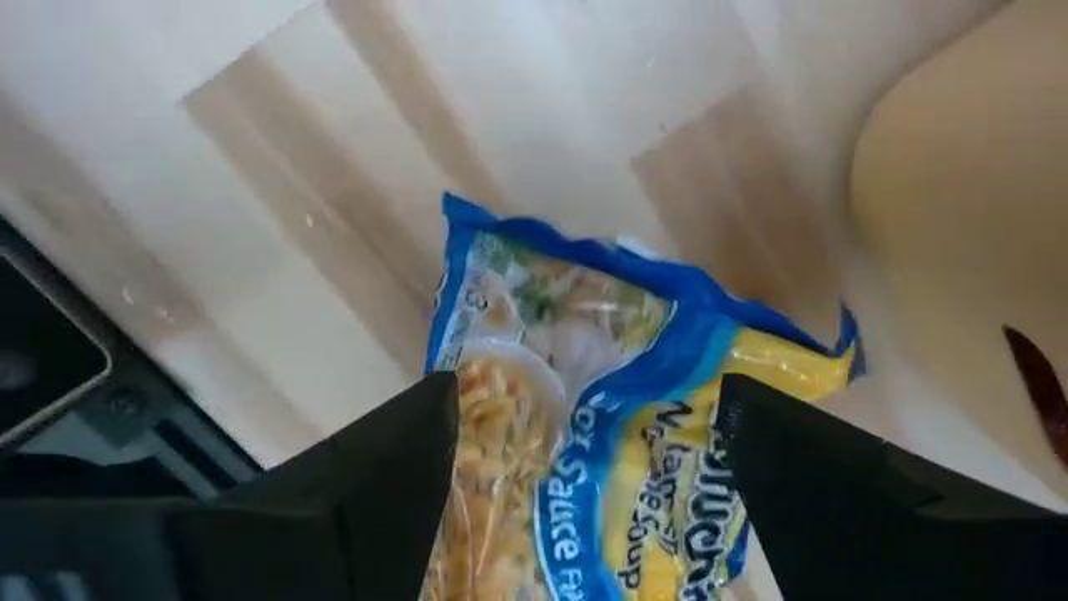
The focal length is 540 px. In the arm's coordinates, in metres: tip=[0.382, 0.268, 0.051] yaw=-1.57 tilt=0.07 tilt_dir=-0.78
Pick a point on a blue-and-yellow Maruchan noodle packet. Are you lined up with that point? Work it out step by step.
Blue-and-yellow Maruchan noodle packet: pixel (591, 336)
Spot straight below the gripper: (594, 389)
Error right in the image ≈ 0.000 m
Error up in the image ≈ 0.010 m
Image right, in the arm's axes = (cos(yaw), sin(yaw)) = (cos(-1.57), sin(-1.57)) = (0.001, -1.000)
Image up, in the arm's axes = (-sin(yaw), cos(yaw)) = (1.000, 0.001)
Move = error right × image right + error up × image up = 0.000 × (0.001, -1.000) + 0.010 × (1.000, 0.001) = (0.010, 0.000) m
Goal = tip + move = (0.382, 0.268) + (0.010, 0.000) = (0.392, 0.268) m
Distance to move = √(0.010² + 0.000²) = 0.010 m
Lined up (within 0.02 m)? 0.010 < 0.02, so yes
